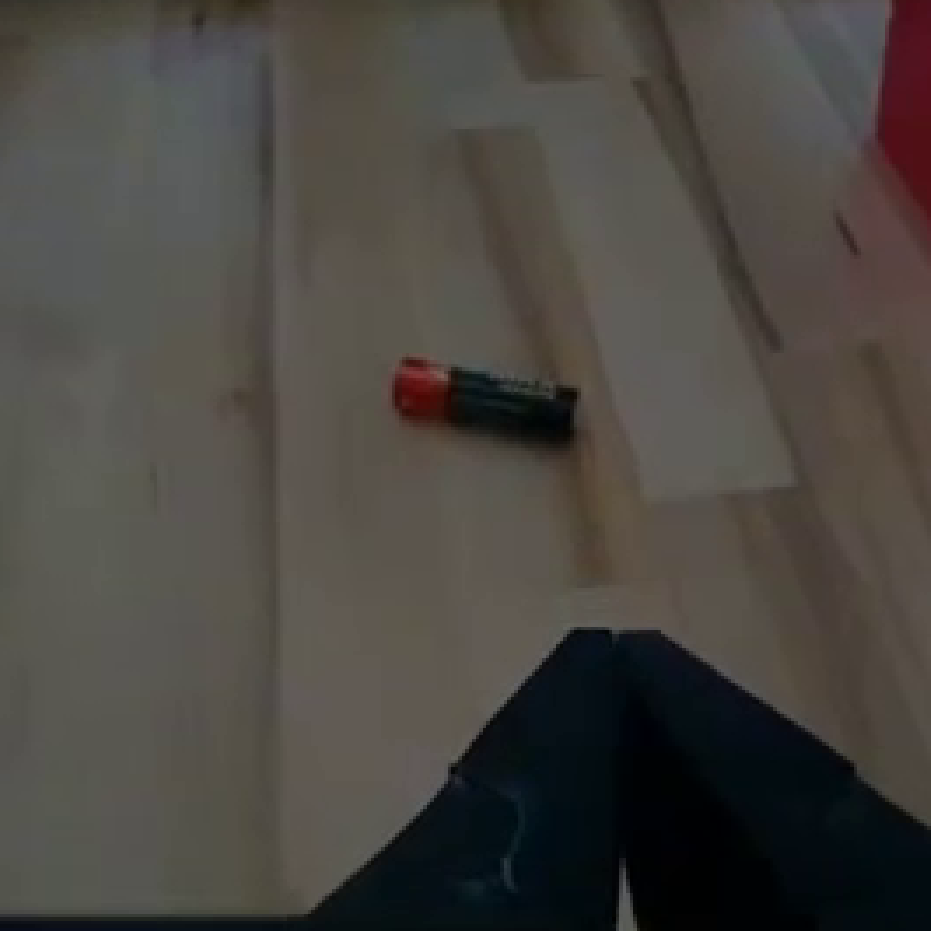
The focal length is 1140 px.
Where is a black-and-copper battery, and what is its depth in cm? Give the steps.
Position in the image: (442, 393)
Edges: (393, 383), (575, 419)
Span in pixels = sqrt((575 - 393)^2 + (419 - 383)^2) = 186 px
Actual span ≈ 4.9 cm
Depth = focal length * actual span / span in pixels = 1140 * 4.9 / 186 = 30.0 cm
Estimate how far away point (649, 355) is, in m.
0.327
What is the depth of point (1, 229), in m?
0.359
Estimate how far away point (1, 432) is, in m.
0.301
